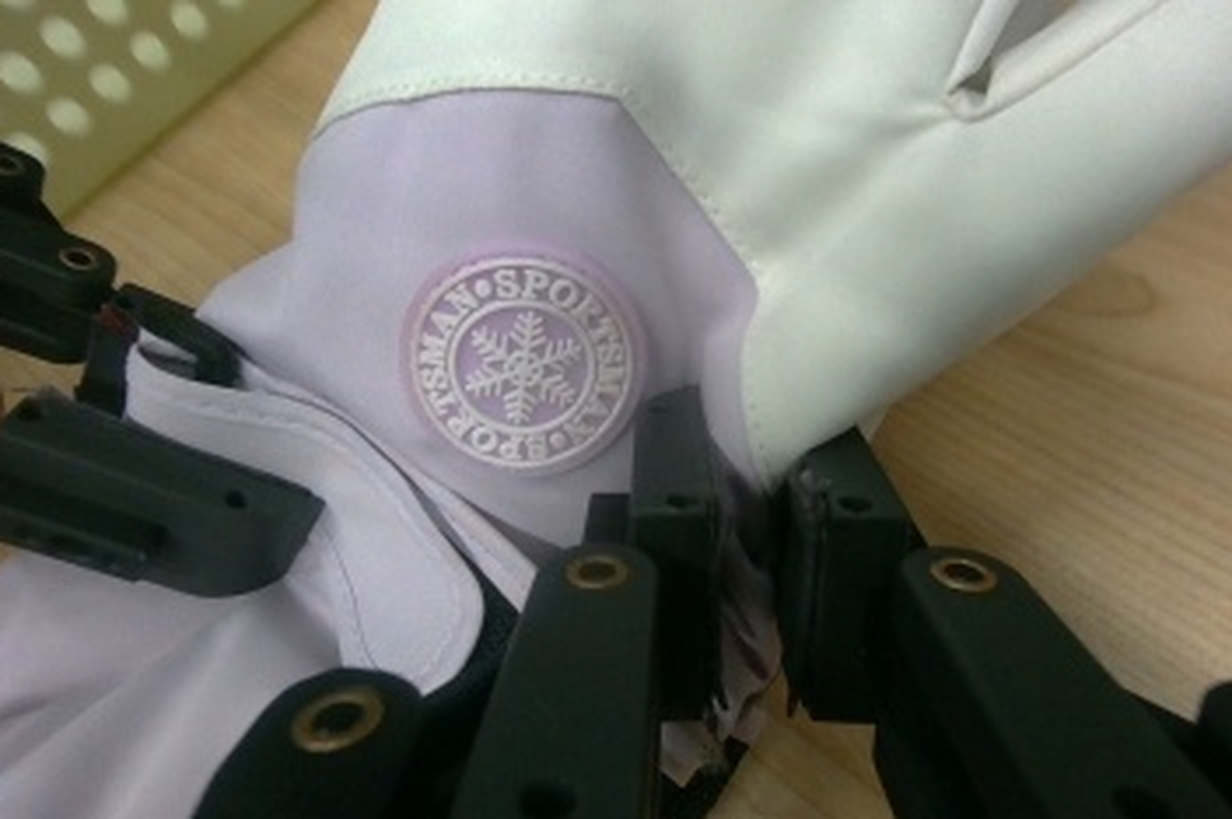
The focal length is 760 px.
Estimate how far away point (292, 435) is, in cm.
9.5
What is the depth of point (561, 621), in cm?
6.3
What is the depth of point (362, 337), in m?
0.09
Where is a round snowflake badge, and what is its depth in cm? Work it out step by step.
Position in the image: (523, 341)
Edges: (407, 362), (635, 362)
Size in pixels = 635 - 407 = 228 px
True size ≈ 2.6 cm
Depth = focal length × true size / size in pixels = 760 × 2.6 / 228 = 8.7 cm
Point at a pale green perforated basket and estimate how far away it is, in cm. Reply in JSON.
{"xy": [71, 78], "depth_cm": 21.3}
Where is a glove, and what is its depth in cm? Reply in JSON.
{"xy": [747, 201], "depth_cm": 8.6}
